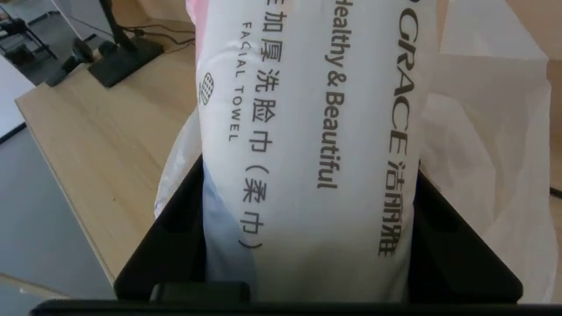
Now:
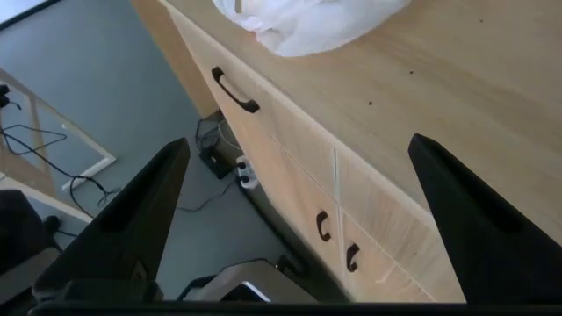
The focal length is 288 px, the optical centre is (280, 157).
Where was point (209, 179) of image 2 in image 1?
out of view
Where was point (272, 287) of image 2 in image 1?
out of view
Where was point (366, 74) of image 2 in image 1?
out of view
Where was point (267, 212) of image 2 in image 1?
out of view
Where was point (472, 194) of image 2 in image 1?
on the gripper
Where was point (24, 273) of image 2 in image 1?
out of view
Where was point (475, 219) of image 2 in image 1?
on the gripper
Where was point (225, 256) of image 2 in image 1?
out of view
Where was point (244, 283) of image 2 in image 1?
out of view
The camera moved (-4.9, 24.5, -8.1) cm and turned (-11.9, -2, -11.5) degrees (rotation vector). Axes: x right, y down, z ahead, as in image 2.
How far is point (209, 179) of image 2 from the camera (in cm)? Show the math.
In image 1: out of view, so can't triangulate
Depth ≈ 131.5 cm
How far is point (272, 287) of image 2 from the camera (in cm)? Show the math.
In image 1: out of view, so can't triangulate
Depth ≈ 93.7 cm
